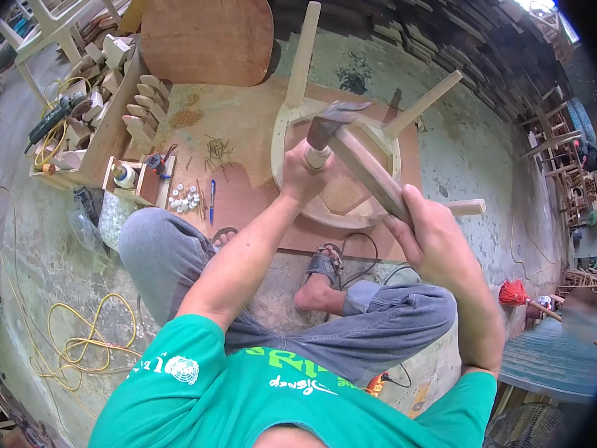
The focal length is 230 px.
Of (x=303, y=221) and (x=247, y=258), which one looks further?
(x=303, y=221)

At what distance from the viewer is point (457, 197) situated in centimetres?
102.8

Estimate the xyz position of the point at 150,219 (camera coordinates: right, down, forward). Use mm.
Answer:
(-196, -7, 259)

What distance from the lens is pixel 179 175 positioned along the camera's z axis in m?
0.693

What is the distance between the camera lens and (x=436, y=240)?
207 millimetres

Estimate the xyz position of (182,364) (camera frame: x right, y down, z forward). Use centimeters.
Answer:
(-11.3, 14.0, 17.5)

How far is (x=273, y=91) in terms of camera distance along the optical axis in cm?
81.9

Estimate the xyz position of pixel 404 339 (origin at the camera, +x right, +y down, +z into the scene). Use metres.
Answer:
(0.217, 0.227, 0.383)

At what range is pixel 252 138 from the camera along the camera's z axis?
2.527ft

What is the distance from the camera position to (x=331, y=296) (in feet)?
2.003

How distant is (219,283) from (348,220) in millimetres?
567

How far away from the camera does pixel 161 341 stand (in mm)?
198

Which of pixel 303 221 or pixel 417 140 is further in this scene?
pixel 417 140

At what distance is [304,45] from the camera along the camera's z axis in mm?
523

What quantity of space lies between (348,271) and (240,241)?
1.784 feet

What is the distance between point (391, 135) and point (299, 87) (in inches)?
17.01

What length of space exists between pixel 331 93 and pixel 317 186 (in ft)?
2.390

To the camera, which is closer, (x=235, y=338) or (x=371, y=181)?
(x=371, y=181)

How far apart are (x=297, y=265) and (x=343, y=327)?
0.320 m

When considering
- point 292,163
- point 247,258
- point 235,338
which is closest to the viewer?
point 247,258

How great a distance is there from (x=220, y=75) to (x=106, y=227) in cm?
68.9

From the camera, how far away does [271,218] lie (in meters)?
0.361

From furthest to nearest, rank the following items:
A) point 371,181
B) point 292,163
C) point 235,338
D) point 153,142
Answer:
point 153,142 > point 235,338 > point 292,163 > point 371,181
